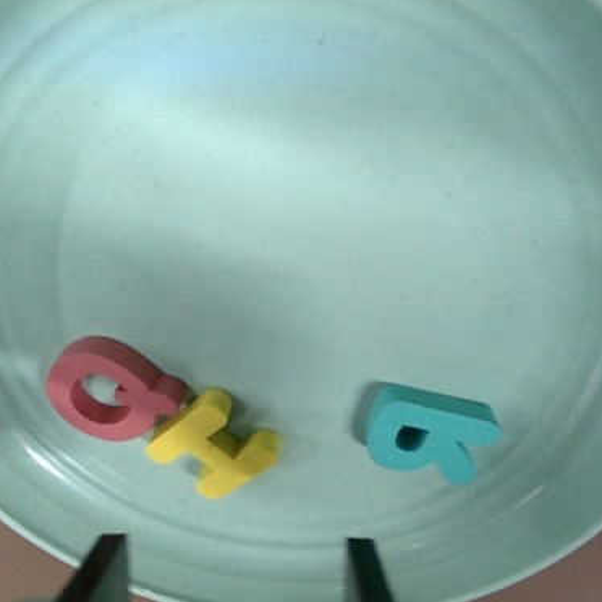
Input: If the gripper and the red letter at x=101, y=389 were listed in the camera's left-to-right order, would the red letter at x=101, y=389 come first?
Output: yes
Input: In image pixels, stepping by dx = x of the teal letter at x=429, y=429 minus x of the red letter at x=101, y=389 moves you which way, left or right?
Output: right
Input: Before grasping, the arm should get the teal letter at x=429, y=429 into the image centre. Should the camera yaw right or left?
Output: right
